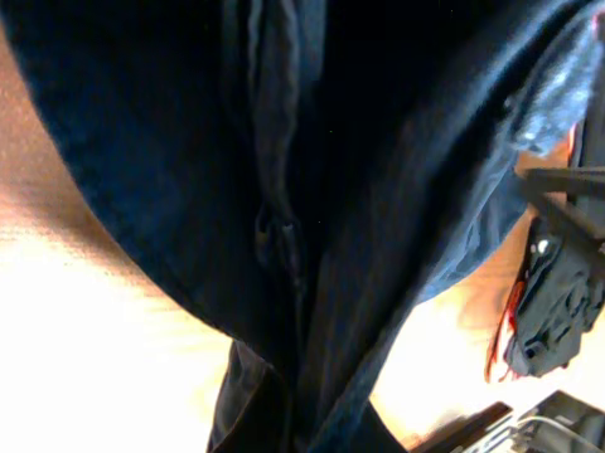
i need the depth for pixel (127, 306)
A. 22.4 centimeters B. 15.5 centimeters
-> A. 22.4 centimeters
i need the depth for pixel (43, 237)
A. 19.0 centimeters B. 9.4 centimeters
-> A. 19.0 centimeters
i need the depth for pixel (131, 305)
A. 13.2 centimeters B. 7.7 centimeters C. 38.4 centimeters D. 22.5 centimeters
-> D. 22.5 centimeters
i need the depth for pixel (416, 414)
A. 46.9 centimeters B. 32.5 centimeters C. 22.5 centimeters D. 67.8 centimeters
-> A. 46.9 centimeters
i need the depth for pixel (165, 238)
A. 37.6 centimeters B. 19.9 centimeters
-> B. 19.9 centimeters
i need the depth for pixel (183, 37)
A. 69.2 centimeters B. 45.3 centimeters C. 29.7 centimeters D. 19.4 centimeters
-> D. 19.4 centimeters
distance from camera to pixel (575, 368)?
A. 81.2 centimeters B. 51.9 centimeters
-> A. 81.2 centimeters
